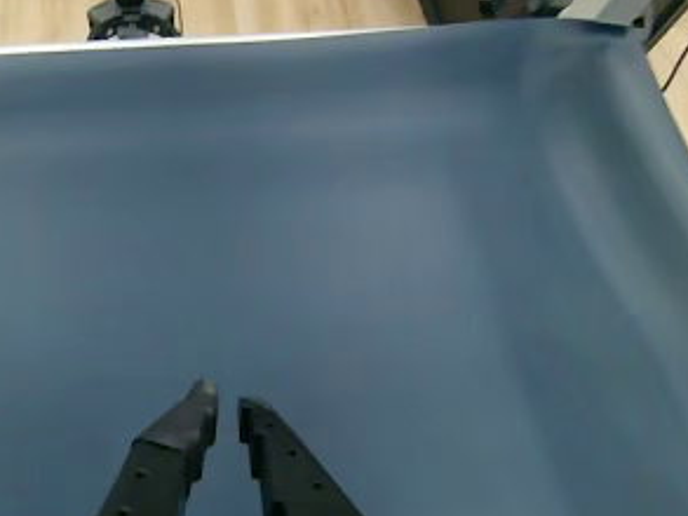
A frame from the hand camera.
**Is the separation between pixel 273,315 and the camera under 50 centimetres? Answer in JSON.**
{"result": true}

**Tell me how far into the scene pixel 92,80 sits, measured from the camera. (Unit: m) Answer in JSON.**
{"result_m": 0.377}

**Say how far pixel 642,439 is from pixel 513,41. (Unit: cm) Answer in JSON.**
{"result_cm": 28.2}

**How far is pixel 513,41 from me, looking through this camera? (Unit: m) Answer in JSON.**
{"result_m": 0.460}

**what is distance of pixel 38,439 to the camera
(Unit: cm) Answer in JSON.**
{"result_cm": 24.8}

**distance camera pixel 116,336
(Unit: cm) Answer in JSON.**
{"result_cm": 29.0}

